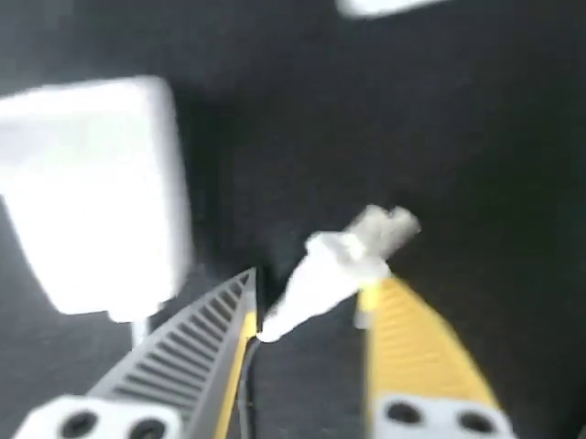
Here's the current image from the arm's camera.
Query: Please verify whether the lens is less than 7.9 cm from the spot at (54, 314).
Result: no
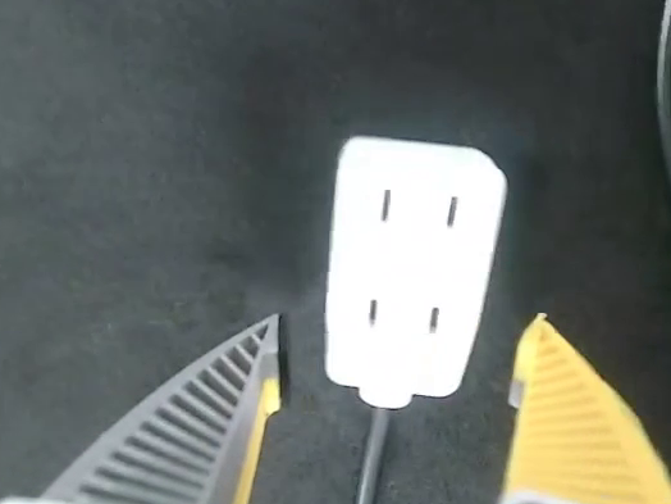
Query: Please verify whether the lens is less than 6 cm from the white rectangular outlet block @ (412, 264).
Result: no
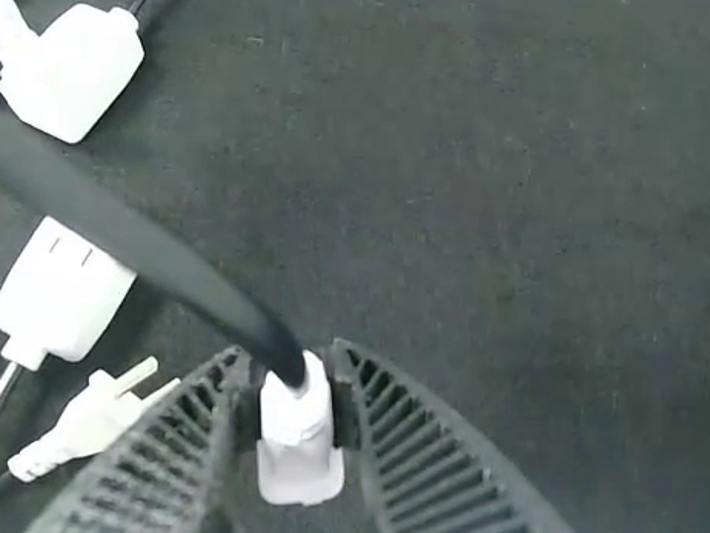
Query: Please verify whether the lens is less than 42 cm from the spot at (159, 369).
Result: yes
